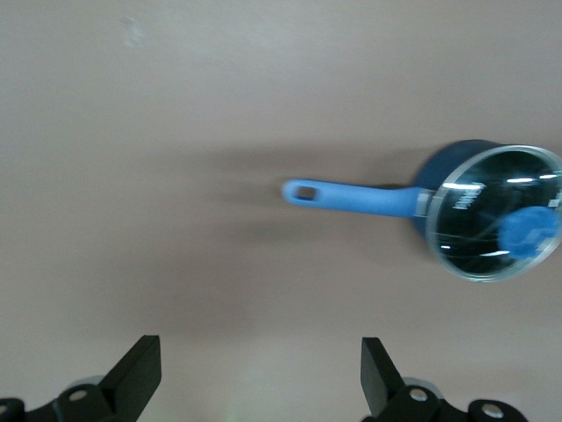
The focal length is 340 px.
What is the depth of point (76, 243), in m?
0.470
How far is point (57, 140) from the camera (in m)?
0.420
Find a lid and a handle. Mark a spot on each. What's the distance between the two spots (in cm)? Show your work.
Lid: pixel (494, 215), depth ≈ 39.5 cm
Handle: pixel (313, 193), depth ≈ 37.6 cm
Offset across the image ≈ 21.6 cm
Depth offset = 39.5 - 37.6 = 1.9 cm
Straight-line distance = √(offset across the image² + depth offset²) = √(21.6² + 1.9²) = 21.7 cm
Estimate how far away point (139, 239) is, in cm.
47.4
